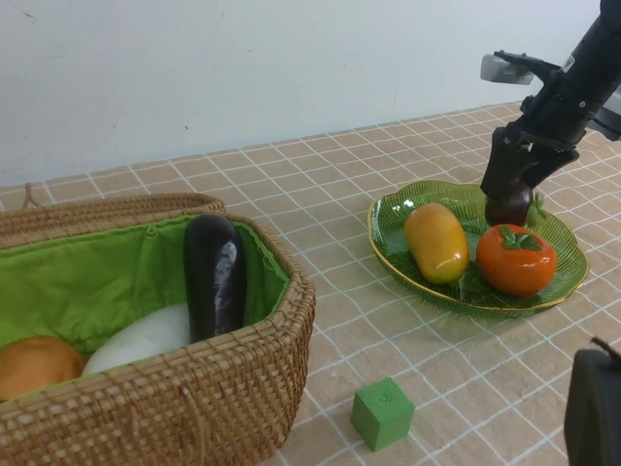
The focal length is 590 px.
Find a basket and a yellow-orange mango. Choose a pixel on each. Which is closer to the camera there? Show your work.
Basket: at (190, 408), depth ≈ 34.9 cm
Yellow-orange mango: at (434, 233), depth ≈ 62.3 cm
Compare the depths: 34.9 < 62.3
Closer to the camera: basket
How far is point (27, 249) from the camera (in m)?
0.398
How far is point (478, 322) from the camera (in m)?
0.608
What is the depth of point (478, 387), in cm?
53.8
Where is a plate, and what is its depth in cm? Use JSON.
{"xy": [469, 297], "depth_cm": 61.2}
